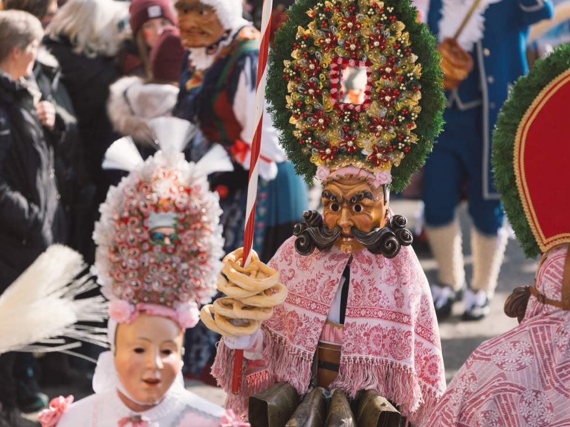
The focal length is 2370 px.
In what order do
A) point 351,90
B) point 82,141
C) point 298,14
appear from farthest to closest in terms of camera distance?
point 82,141 > point 351,90 > point 298,14

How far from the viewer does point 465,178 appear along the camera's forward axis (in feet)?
51.6

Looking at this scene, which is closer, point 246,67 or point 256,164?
point 256,164

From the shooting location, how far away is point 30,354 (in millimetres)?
12646

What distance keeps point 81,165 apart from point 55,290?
20.4 ft

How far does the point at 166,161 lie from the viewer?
724 cm

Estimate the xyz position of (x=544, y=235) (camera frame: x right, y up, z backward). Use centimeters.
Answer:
(90, -8, -826)

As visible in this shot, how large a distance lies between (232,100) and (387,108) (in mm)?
4171

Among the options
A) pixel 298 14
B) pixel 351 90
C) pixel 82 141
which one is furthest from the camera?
pixel 82 141

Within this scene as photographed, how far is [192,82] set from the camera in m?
13.3

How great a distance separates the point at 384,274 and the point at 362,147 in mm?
476

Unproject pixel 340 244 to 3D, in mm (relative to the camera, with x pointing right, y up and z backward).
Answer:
(206, -115, -8826)

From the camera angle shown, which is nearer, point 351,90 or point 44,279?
point 44,279

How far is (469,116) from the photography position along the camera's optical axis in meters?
15.4

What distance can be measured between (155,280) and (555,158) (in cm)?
173

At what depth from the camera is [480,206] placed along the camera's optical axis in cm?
1561

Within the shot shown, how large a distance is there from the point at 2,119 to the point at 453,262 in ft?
15.0

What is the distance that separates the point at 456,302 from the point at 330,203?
7.65 metres

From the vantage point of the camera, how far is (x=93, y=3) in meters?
14.7

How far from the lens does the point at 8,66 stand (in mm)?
12318

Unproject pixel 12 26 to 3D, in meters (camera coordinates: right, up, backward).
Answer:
(-1.41, 0.97, -12.29)

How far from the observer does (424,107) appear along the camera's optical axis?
873cm
